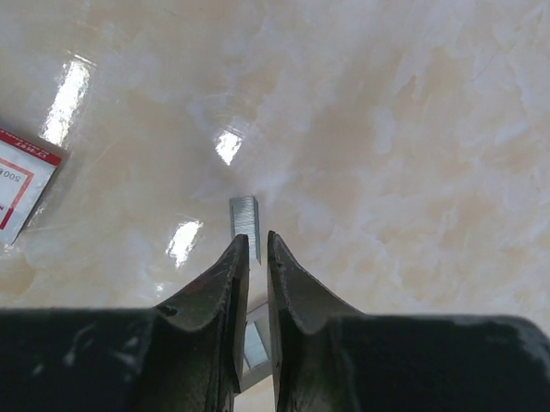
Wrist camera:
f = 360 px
(1) The white box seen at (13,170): left or right of the hand?
Solution: left
(2) Project the fingertip-to-white box vector onto the approach axis: how long is it in centimeters?
Solution: 1.1
